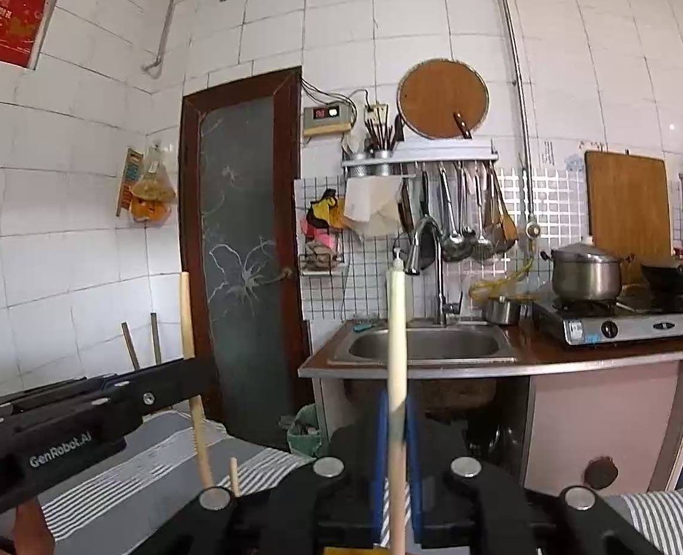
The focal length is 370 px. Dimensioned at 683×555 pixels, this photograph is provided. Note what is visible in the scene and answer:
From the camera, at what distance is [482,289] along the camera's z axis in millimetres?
1310

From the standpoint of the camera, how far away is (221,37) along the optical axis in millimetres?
1547

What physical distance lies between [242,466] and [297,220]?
116.3 centimetres

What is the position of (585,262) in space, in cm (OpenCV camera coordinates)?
(71.9, -5.6, 92.4)

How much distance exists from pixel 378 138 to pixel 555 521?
1444 millimetres

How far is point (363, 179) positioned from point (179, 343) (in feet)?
4.018

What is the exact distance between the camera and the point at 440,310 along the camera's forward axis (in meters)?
1.301

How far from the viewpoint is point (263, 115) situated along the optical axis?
5.049 feet

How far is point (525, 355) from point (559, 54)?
1.316 meters

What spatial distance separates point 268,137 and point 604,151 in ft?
4.752

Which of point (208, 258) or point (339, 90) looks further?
point (208, 258)

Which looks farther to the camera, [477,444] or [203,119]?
[203,119]

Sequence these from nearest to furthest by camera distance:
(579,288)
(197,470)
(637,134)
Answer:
1. (197,470)
2. (579,288)
3. (637,134)

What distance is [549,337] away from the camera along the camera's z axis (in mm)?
1014

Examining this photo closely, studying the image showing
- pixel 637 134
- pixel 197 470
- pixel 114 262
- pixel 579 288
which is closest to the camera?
pixel 197 470

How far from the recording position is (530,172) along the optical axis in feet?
4.164

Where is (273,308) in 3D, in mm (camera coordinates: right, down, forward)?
(-305, 134, 1618)

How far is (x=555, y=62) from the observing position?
1.201m

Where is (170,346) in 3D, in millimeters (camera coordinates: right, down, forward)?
(-903, 340, 1763)

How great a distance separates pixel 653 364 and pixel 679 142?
3.756 ft

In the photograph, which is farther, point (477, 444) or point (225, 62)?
point (225, 62)

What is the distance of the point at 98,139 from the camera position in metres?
1.363

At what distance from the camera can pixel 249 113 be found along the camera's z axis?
1.559m
